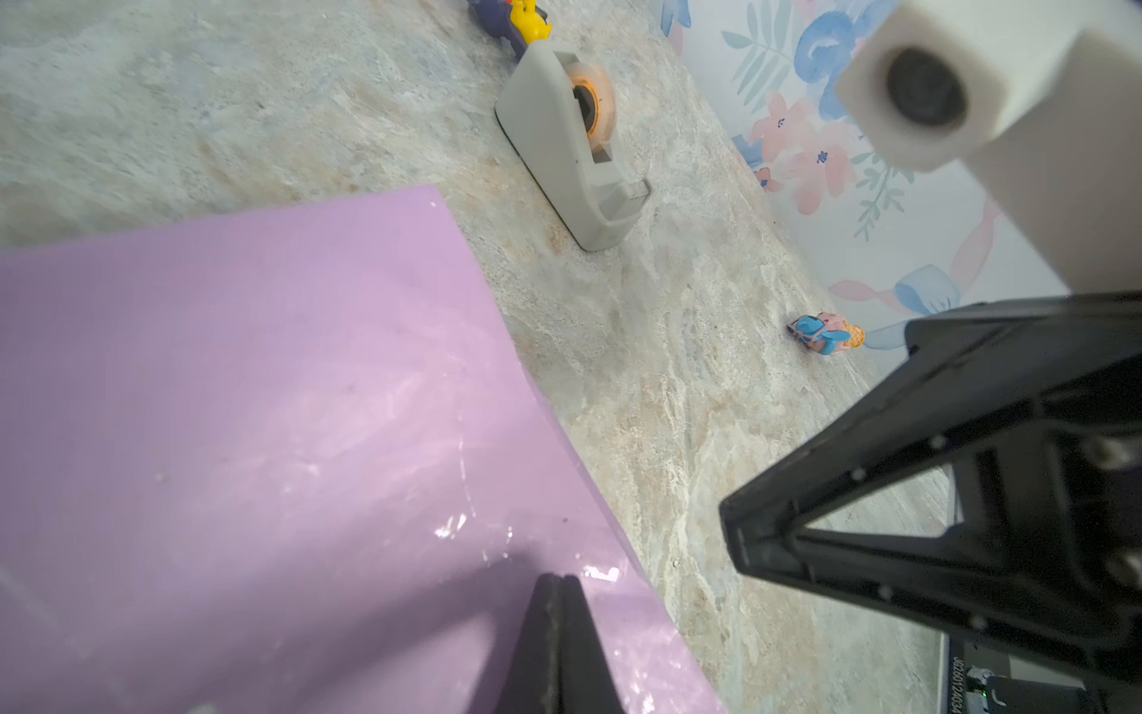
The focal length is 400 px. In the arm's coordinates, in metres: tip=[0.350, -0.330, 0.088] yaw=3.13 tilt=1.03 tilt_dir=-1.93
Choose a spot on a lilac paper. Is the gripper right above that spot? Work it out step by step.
Lilac paper: pixel (251, 417)
Going straight down, the gripper lands at: (454, 593)
Offset right in the picture: about -0.065 m
Offset up in the picture: about 0.025 m
Picture right, in the arm's axes = (cos(yaw), sin(yaw)) = (cos(3.13), sin(3.13)) = (-1.000, 0.012)
Picture up, in the arm's axes = (-sin(yaw), cos(yaw)) = (-0.012, -1.000)
Move = offset right * picture right + offset up * picture up = -0.065 * (-1.000, 0.012) + 0.025 * (-0.012, -1.000) = (0.065, -0.026) m
Target = tip + move = (0.350, -0.330) + (0.065, -0.026) = (0.415, -0.356) m
Distance to move = sqrt(0.065^2 + (-0.026)^2) = 0.070 m
Lined up (within 0.02 m)? 0.070 >= 0.02, so no
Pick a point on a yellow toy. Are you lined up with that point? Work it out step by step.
Yellow toy: pixel (537, 28)
Going straight down, the gripper lands at: (454, 593)
Offset right in the picture: about 0.014 m
Offset up in the picture: about 0.345 m
Picture right, in the arm's axes = (cos(yaw), sin(yaw)) = (cos(3.13), sin(3.13)) = (-1.000, 0.012)
Picture up, in the arm's axes = (-sin(yaw), cos(yaw)) = (-0.012, -1.000)
Move = offset right * picture right + offset up * picture up = 0.014 * (-1.000, 0.012) + 0.345 * (-0.012, -1.000) = (-0.018, -0.345) m
Target = tip + move = (0.350, -0.330) + (-0.018, -0.345) = (0.332, -0.675) m
Distance to move = sqrt((-0.018)^2 + (-0.345)^2) = 0.345 m
Lined up (within 0.02 m)? 0.345 >= 0.02, so no
